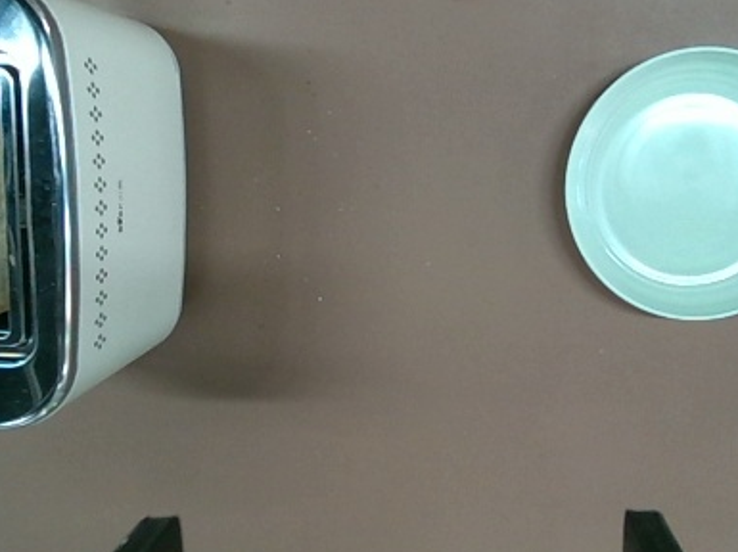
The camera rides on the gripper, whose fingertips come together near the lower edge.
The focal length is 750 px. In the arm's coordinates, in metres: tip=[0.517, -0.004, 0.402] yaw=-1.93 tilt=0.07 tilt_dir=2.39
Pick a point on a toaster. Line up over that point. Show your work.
Toaster: at (102, 232)
Going straight down, the gripper lands at: (456, 248)
Gap right in the picture ≈ -0.199 m
Gap up in the picture ≈ 0.035 m
Picture right, in the arm's axes = (cos(yaw), sin(yaw)) = (cos(-1.93), sin(-1.93)) = (-0.352, -0.936)
Picture up, in the arm's axes = (-sin(yaw), cos(yaw)) = (0.936, -0.352)
Move = gap right * picture right + gap up * picture up = -0.199 * (-0.352, -0.936) + 0.035 * (0.936, -0.352) = (0.103, 0.174) m
Target = tip + move = (0.517, -0.004) + (0.103, 0.174) = (0.620, 0.170) m
Distance to move = sqrt(0.103^2 + 0.174^2) = 0.202 m
Lined up to begin with (within 0.02 m)? 0.202 >= 0.02, so no
